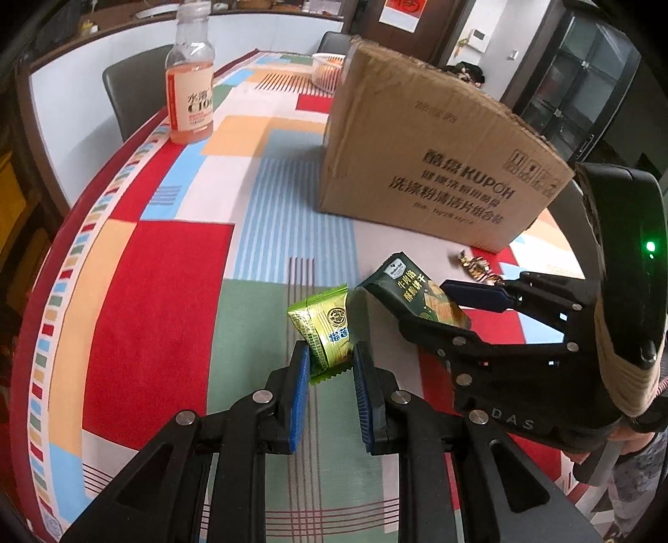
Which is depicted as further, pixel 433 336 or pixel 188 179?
pixel 188 179

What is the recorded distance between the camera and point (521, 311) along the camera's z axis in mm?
141

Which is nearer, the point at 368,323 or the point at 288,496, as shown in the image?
the point at 288,496

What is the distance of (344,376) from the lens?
164 millimetres

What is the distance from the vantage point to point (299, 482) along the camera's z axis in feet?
0.399

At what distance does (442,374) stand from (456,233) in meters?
0.150

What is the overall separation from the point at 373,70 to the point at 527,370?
0.188 m

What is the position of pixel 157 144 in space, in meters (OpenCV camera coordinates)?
(-0.233, -0.187, 0.248)

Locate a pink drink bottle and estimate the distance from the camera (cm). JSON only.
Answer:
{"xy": [190, 88], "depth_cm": 19.8}

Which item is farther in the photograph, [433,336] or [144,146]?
[144,146]

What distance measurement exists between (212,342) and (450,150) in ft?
0.732

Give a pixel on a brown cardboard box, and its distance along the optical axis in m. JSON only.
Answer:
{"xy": [434, 167], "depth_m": 0.181}

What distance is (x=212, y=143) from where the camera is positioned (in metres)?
0.269

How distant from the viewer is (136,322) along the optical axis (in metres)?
0.144

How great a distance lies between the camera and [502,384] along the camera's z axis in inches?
3.25

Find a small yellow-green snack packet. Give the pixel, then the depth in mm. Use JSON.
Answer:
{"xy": [328, 330], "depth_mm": 119}

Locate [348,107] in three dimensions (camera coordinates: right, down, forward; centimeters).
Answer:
(1.2, -12.1, 14.7)

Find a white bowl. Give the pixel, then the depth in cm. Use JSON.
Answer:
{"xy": [330, 69], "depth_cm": 39.9}

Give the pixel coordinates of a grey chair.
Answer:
(134, 88)

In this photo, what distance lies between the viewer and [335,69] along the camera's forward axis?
394 mm

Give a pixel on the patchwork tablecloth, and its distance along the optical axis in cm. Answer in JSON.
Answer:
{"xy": [167, 272], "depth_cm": 17.1}

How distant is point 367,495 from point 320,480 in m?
0.034

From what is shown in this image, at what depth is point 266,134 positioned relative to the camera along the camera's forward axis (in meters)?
0.300
